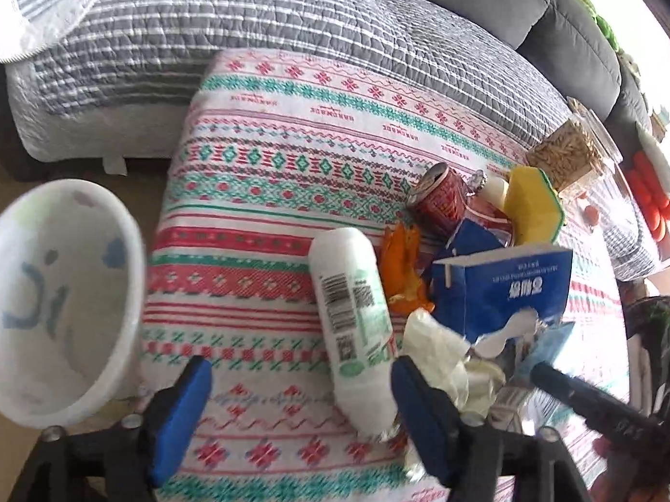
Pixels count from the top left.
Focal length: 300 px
(1) For my lab report, what is the width of the white bottle at [354, 323] in m?
Solution: 0.035 m
